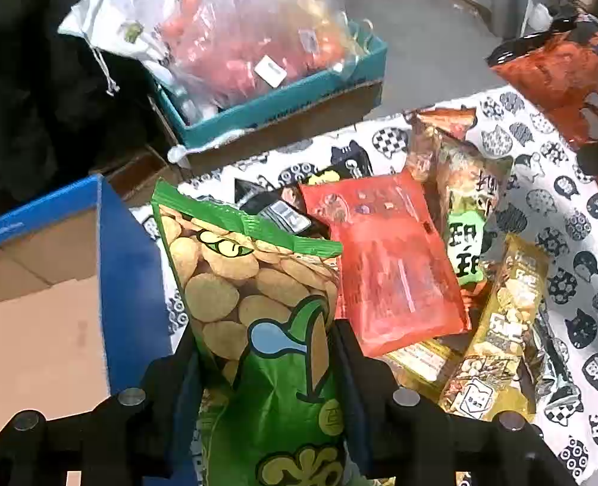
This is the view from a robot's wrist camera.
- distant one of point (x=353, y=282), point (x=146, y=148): point (x=146, y=148)
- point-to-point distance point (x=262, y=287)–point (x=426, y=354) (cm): 18.2
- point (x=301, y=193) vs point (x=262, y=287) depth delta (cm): 18.6
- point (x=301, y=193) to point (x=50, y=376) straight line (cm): 28.1
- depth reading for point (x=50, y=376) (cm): 26.1
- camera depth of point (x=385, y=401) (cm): 7.9
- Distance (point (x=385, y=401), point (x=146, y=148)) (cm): 76.0
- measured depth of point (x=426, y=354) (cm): 23.7
